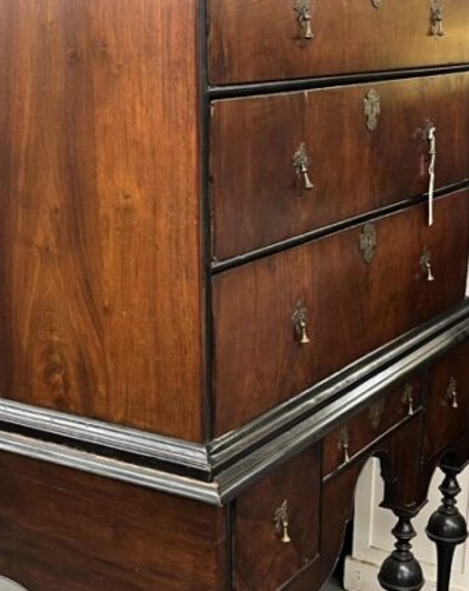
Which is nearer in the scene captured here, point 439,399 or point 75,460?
point 75,460

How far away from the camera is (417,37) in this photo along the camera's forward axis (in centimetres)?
172

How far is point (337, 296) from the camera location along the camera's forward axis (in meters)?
1.57

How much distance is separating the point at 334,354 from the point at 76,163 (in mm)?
487

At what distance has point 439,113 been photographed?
1.85 meters

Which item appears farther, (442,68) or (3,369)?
(442,68)

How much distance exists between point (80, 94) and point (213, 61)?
0.59 feet

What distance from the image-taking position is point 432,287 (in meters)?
1.91

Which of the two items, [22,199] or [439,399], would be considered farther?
[439,399]

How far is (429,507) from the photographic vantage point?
98.6 inches

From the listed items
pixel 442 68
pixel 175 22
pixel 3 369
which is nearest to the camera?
pixel 175 22

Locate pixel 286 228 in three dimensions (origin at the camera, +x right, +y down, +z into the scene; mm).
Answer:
(67, -86, 1418)

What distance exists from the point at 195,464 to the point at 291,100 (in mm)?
474

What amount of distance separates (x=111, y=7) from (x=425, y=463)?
105cm

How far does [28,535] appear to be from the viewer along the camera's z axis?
151 cm

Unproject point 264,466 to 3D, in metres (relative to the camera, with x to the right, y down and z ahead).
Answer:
(0.04, 0.22, 1.37)

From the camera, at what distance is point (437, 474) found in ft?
8.43

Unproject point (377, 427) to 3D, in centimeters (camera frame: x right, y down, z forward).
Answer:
(23, 21, 174)

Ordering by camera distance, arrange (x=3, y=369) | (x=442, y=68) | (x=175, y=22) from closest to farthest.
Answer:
(x=175, y=22) < (x=3, y=369) < (x=442, y=68)

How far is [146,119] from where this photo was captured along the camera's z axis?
49.9 inches

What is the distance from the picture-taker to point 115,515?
1.40 metres

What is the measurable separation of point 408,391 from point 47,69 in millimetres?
843

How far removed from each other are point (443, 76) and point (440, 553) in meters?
0.94
